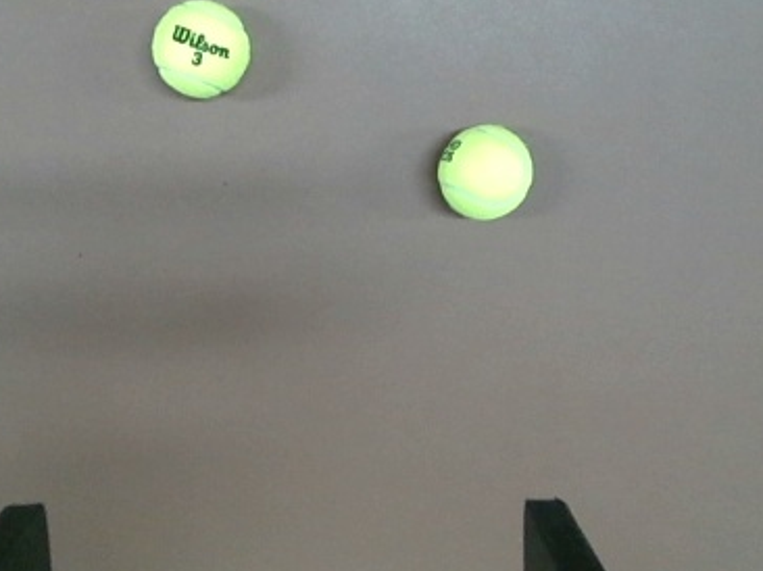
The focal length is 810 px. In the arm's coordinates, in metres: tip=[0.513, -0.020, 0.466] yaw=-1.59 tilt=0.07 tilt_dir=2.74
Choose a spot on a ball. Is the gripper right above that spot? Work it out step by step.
Ball: pixel (199, 46)
Where the gripper would land: (336, 187)
Gap right in the picture ≈ -0.091 m
Gap up in the picture ≈ 0.107 m
Picture right, in the arm's axes = (cos(yaw), sin(yaw)) = (cos(-1.59), sin(-1.59)) = (-0.019, -1.000)
Picture up, in the arm's axes = (-sin(yaw), cos(yaw)) = (1.000, -0.019)
Move = gap right * picture right + gap up * picture up = -0.091 * (-0.019, -1.000) + 0.107 * (1.000, -0.019) = (0.109, 0.089) m
Goal = tip + move = (0.513, -0.020) + (0.109, 0.089) = (0.622, 0.069) m
Distance to move = sqrt(0.109^2 + 0.089^2) = 0.141 m
Lined up (within 0.02 m)? 0.141 >= 0.02, so no
